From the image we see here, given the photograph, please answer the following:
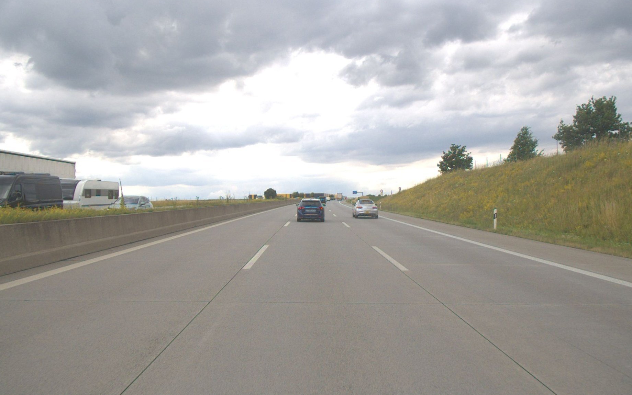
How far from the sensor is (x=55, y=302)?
314 inches

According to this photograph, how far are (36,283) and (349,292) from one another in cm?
549

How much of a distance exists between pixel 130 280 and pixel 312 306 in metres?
4.21

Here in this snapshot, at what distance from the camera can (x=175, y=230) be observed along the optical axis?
2391 cm

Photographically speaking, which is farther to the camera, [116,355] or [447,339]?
[447,339]

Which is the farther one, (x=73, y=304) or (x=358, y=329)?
(x=73, y=304)

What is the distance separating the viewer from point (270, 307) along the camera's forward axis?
782 cm

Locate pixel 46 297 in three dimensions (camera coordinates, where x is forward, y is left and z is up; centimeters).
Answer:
(845, 408, -144)

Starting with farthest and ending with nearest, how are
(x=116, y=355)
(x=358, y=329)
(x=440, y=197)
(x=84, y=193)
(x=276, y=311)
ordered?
(x=440, y=197)
(x=84, y=193)
(x=276, y=311)
(x=358, y=329)
(x=116, y=355)

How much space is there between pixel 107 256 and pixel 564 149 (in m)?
42.1

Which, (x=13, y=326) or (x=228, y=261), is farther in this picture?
(x=228, y=261)

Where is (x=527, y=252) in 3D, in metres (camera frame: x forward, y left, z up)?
(16.20, -6.21, -1.54)

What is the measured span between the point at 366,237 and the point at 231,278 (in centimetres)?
1168

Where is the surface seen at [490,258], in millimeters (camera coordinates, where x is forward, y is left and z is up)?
(14616, -4615, -1527)

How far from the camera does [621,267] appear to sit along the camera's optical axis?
1288 centimetres

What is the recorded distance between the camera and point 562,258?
14823 mm

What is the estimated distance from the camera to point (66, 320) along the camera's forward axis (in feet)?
22.5

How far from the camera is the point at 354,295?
8.79 metres

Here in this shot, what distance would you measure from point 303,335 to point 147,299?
313 centimetres

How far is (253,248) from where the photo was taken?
16777mm

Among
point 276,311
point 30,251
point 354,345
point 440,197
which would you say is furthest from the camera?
point 440,197

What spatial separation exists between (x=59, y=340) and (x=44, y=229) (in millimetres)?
7418

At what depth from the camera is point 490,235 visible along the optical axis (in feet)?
77.3
